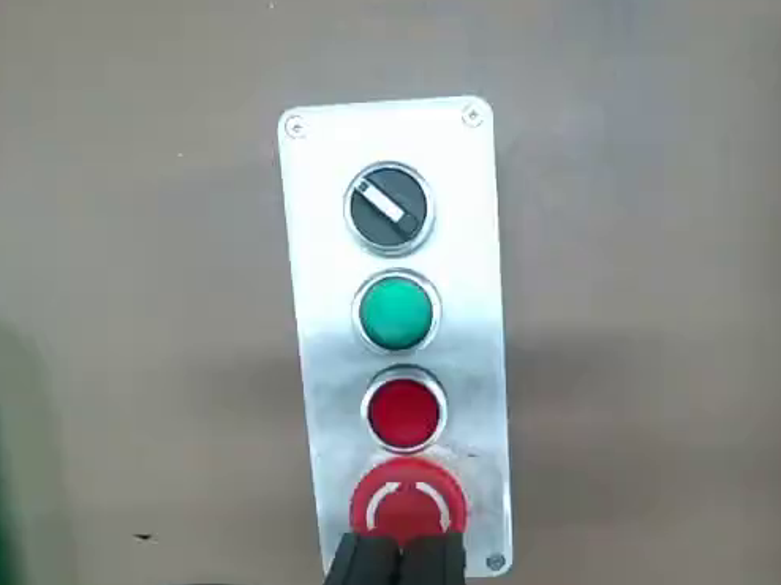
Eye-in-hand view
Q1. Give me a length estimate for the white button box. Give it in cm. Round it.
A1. roughly 13 centimetres

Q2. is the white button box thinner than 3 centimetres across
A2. no

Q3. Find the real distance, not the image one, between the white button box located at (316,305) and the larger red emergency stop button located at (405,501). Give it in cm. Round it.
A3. roughly 7 centimetres

